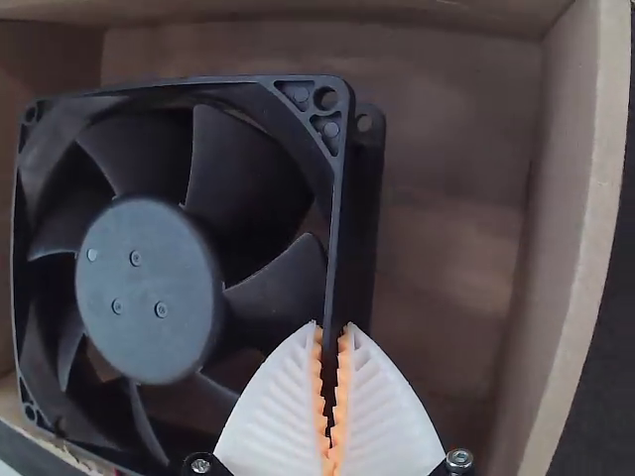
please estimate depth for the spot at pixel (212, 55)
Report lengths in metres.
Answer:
Somewhere near 0.181 m.
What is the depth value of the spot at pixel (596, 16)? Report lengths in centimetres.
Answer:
Approximately 8.3 cm.
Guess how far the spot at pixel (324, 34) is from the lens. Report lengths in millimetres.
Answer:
Close to 169 mm.
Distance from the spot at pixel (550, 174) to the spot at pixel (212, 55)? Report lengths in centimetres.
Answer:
Close to 12.2 cm.
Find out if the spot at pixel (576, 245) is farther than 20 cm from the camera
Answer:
No
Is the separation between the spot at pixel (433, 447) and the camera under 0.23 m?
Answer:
Yes
